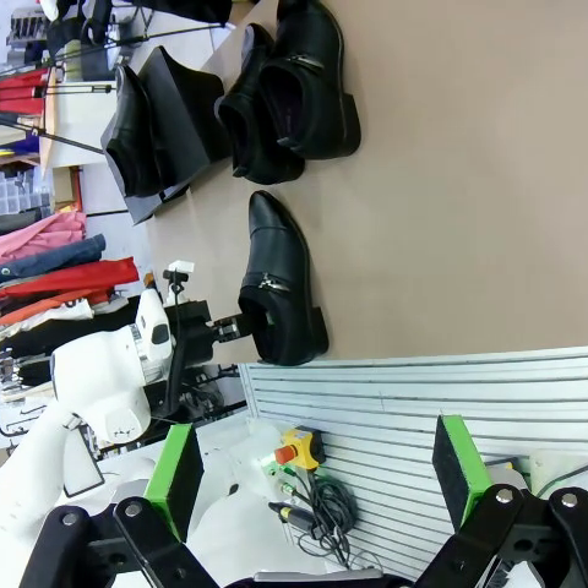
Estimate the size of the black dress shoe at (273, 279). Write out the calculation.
Real size ≈ 26.5 cm
Endpoints: (254, 193), (293, 364)
Size in pixels = √((293 - 254)² + (364 - 193)²) = 175 px
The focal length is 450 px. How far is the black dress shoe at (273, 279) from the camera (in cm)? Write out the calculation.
Depth = focal length · real size / size in pixels = 450 · 26.5 / 175 = 68.1 cm
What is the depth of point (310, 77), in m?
0.465
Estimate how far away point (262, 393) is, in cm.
113.3
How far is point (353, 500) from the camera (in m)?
0.931
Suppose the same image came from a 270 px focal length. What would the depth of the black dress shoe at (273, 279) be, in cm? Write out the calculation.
Depth = focal length · real size / size in pixels = 270 · 26.5 / 175 = 40.9 cm
